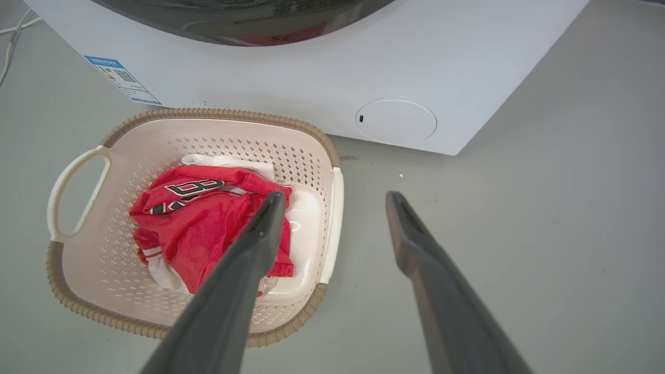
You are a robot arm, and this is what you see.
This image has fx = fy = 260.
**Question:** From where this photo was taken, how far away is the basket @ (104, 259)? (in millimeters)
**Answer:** around 313 mm

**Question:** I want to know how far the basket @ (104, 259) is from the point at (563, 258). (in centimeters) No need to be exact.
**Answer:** around 64 cm

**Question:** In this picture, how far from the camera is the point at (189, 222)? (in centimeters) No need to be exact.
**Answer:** around 34 cm

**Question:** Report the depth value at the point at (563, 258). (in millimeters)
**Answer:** around 381 mm

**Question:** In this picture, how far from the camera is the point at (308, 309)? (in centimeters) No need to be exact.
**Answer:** around 23 cm

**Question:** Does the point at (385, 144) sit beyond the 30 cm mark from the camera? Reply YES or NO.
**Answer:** YES

